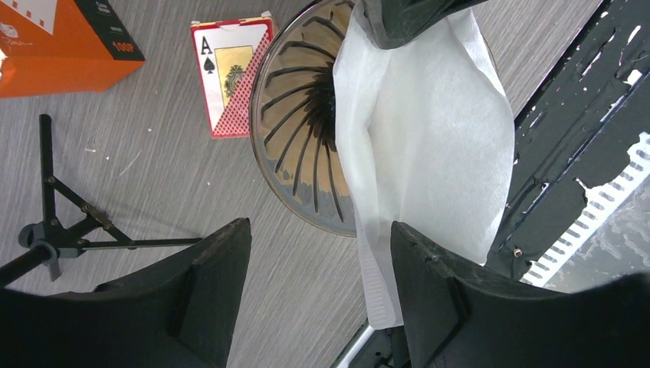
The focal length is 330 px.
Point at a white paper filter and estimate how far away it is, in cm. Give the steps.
Position in the image: (425, 126)
Edge pixels: (344, 171), (512, 140)
Span in the image = √((512 - 344)² + (171 - 140)²) = 171 px
Real span ≈ 6.5 cm
Depth = focal length · real span / span in the image = 330 · 6.5 / 171 = 12.5 cm
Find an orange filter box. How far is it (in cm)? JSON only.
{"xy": [68, 47], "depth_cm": 20.8}
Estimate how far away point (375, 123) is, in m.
0.141
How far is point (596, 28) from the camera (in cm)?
25.9
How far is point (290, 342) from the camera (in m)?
0.390
